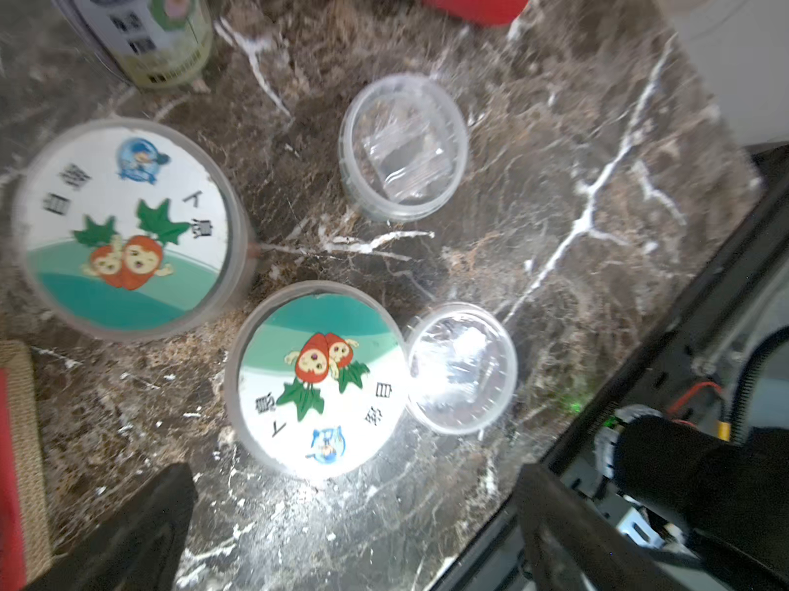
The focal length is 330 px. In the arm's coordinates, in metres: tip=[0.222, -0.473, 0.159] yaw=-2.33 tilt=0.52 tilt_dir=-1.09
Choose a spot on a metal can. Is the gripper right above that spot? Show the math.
Metal can: at (149, 40)
Where the gripper would land: (332, 417)
Error right in the picture ≈ -0.091 m
Error up in the picture ≈ 0.177 m
Picture right, in the arm's axes = (cos(yaw), sin(yaw)) = (cos(-2.33), sin(-2.33)) = (-0.688, -0.725)
Picture up, in the arm's axes = (-sin(yaw), cos(yaw)) = (0.725, -0.688)
Move = error right × picture right + error up × picture up = -0.091 × (-0.688, -0.725) + 0.177 × (0.725, -0.688) = (0.191, -0.056) m
Target = tip + move = (0.222, -0.473) + (0.191, -0.056) = (0.413, -0.529) m
Length of the move = √(0.191² + (-0.056)²) = 0.199 m
Lined up (within 0.02 m)? 0.199 ≥ 0.02, so no
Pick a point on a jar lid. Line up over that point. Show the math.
Jar lid: at (317, 362)
Where the gripper would land: (332, 417)
Error right in the picture ≈ -0.007 m
Error up in the picture ≈ 0.024 m
Picture right, in the arm's axes = (cos(yaw), sin(yaw)) = (cos(-2.33), sin(-2.33)) = (-0.688, -0.725)
Picture up, in the arm's axes = (-sin(yaw), cos(yaw)) = (0.725, -0.688)
Move = error right × picture right + error up × picture up = -0.007 × (-0.688, -0.725) + 0.024 × (0.725, -0.688) = (0.022, -0.011) m
Target = tip + move = (0.222, -0.473) + (0.022, -0.011) = (0.244, -0.484) m
Length of the move = √(0.022² + (-0.011)²) = 0.025 m
Lined up before the move (within 0.02 m)? 0.025 ≥ 0.02, so no
